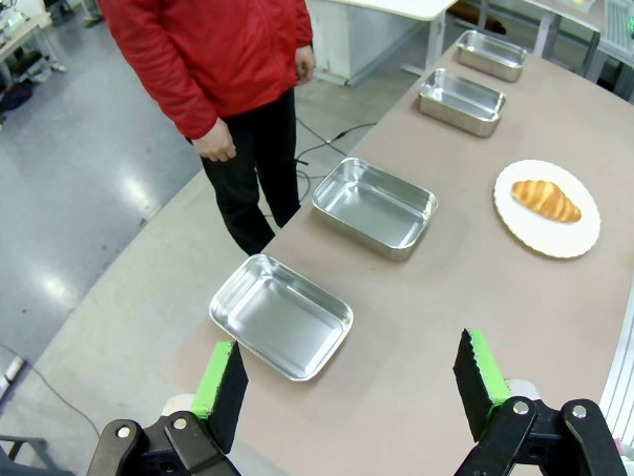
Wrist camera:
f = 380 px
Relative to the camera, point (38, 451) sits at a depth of 113.9 cm.
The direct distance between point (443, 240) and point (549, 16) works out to 158.7 cm.
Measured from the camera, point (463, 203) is 64.7 cm away.
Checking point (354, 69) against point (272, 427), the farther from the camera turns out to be point (354, 69).
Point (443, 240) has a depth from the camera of 61.1 cm.
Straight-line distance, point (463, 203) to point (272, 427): 48.7 cm.
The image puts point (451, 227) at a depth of 62.2 cm.
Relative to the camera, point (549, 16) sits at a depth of 136.2 cm.
